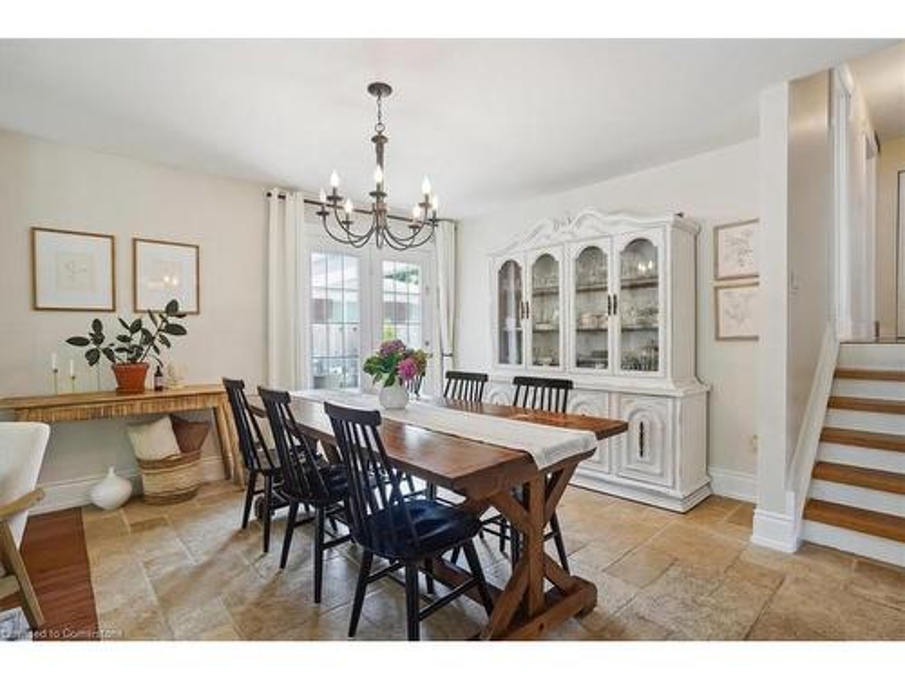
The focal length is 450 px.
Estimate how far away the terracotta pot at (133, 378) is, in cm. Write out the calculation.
Edges: (112, 368), (148, 368)
Real size ≈ 25.6 cm
Apparent size = 148 - 112 = 36 px
Depth = focal length * real size / apparent size = 450 * 25.6 / 36 = 320.0 cm
